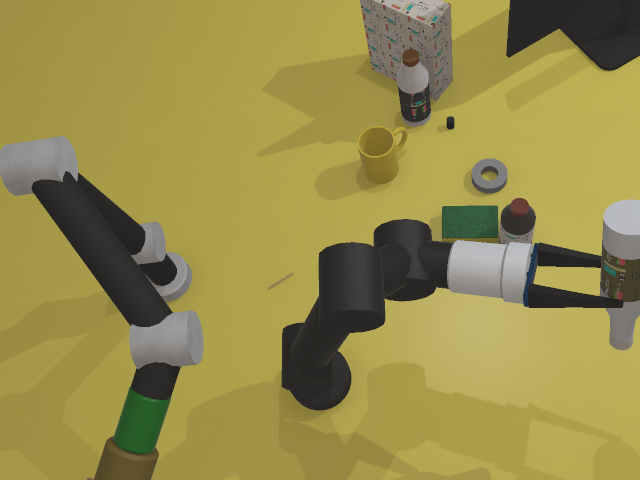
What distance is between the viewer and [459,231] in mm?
1368

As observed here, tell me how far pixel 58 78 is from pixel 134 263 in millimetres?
930

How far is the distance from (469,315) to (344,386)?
25.3 centimetres

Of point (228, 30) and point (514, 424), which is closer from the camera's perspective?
point (514, 424)

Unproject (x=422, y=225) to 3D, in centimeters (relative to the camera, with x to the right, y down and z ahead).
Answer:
(14.2, -2.0, 105.5)

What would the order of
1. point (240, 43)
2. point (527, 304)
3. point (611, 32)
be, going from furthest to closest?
point (240, 43)
point (611, 32)
point (527, 304)

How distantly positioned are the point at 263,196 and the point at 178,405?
0.434 meters

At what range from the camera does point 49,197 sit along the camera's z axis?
3.190ft

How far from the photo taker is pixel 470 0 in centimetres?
163.6

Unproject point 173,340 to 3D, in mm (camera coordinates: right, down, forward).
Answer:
(-182, 125, 943)

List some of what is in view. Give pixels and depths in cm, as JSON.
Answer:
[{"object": "bottle", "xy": [621, 269], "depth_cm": 89.8}]

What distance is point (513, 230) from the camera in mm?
1283

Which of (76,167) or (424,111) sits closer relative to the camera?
(76,167)

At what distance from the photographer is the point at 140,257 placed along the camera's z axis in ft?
4.242

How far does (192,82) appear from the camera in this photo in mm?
1668

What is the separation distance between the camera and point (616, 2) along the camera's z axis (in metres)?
1.556

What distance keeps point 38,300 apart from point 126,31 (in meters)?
0.673

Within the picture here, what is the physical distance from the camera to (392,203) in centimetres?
145.0
